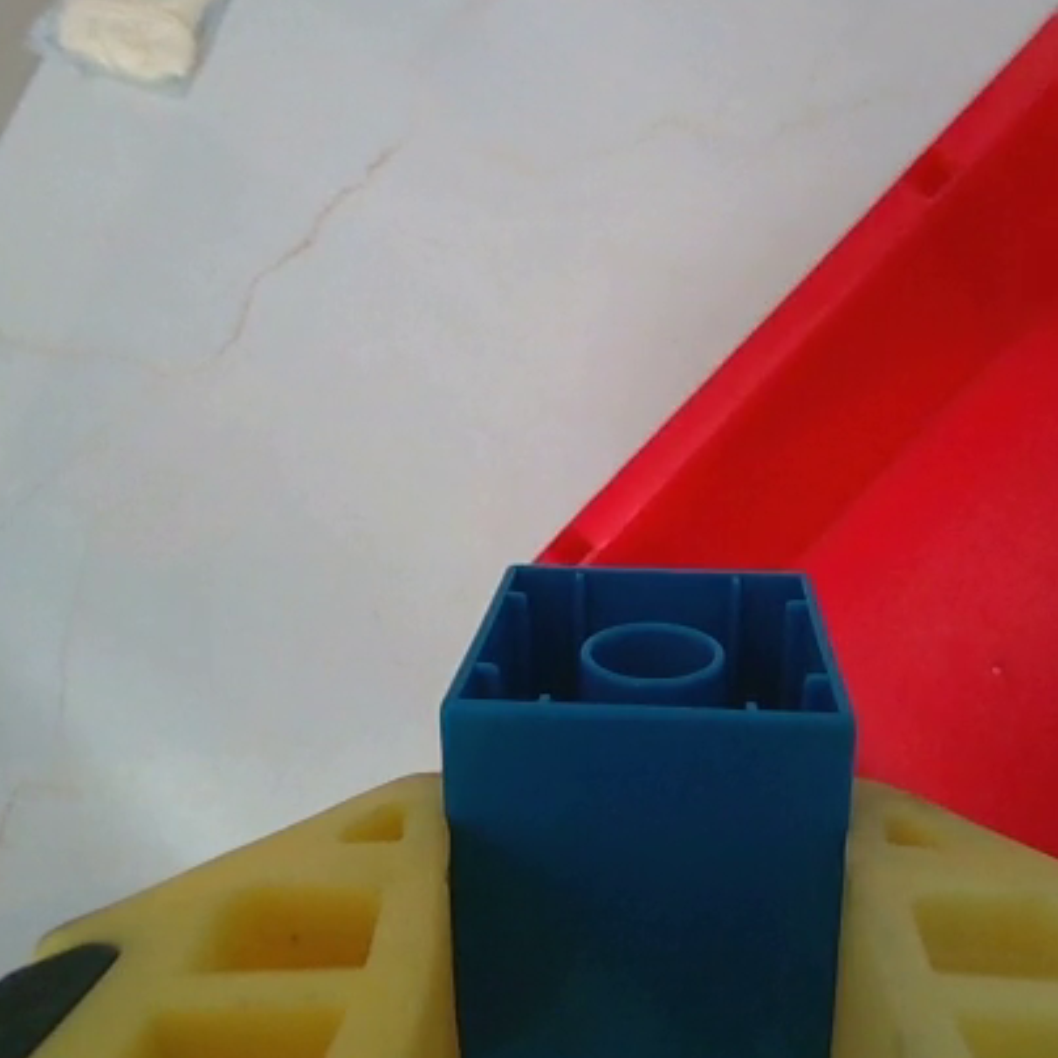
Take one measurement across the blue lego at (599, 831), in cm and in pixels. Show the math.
Physical size ≈ 2.9 cm
Edges: (451, 831), (844, 831)
Size in the image = 844 − 451 = 393 px
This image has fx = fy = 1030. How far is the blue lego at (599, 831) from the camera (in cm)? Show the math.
Distance from the camera = focal length × physical size / size in the image = 1030 × 2.9 / 393 = 7.6 cm
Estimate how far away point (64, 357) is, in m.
0.379
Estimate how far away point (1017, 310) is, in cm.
22.0
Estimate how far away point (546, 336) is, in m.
0.292
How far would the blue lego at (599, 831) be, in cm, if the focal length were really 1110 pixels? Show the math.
Distance from the camera = focal length × physical size / size in the image = 1110 × 2.9 / 393 = 8.2 cm
